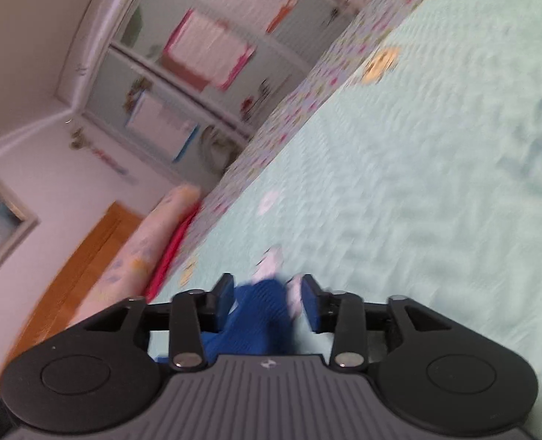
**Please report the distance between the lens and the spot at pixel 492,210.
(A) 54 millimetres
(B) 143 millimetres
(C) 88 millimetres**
C

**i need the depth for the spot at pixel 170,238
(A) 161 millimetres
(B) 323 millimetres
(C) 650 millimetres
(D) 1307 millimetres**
D

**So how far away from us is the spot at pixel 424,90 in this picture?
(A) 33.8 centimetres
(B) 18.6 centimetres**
B

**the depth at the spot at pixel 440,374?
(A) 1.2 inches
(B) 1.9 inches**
B

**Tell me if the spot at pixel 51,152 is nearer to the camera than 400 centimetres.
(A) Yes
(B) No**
A

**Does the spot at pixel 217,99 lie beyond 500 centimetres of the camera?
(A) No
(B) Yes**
A

